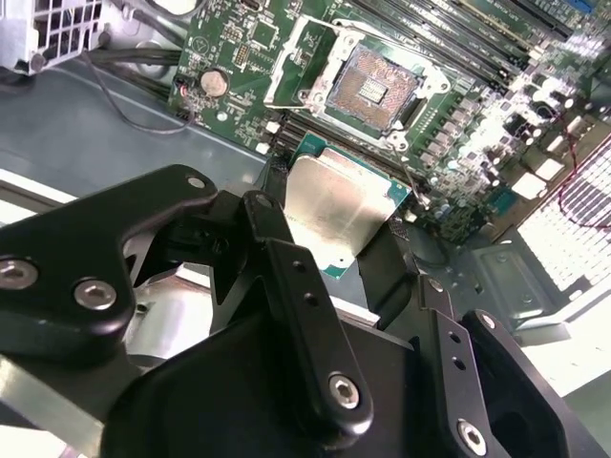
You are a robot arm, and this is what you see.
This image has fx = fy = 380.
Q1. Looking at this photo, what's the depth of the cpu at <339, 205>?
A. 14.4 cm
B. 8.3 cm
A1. A

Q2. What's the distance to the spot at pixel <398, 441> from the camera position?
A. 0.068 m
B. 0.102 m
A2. A

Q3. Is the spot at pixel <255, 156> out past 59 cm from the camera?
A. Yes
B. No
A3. B

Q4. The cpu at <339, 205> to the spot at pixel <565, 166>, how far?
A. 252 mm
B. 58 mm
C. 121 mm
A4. A

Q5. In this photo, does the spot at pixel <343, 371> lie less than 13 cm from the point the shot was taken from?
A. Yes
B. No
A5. A

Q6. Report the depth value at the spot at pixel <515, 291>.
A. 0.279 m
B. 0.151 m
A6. A

